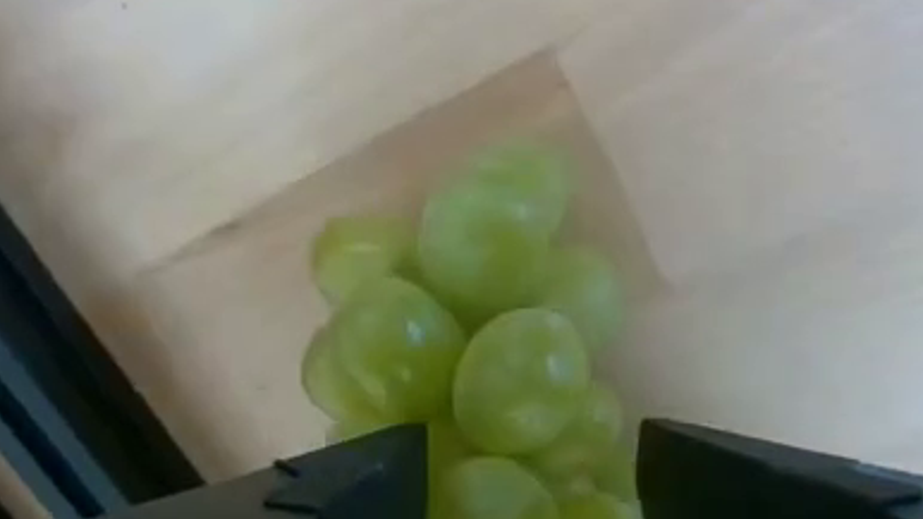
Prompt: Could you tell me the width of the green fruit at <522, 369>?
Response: 1.7 cm

